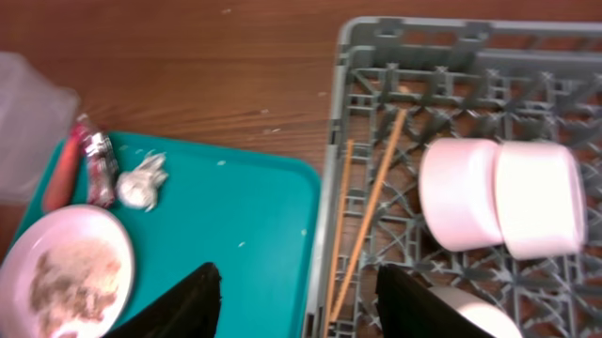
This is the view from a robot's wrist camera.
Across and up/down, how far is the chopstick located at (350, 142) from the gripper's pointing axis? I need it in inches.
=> right by 2.6 in, down by 2.6 in
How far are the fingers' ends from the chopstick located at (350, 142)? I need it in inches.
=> approx. 12.8 in
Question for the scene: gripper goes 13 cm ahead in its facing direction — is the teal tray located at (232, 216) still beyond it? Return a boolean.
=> true
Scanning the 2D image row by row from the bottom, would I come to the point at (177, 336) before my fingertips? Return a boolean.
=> true
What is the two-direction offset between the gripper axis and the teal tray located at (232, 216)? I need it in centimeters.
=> left by 8.9 cm, down by 15.6 cm
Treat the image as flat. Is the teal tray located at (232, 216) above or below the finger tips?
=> above
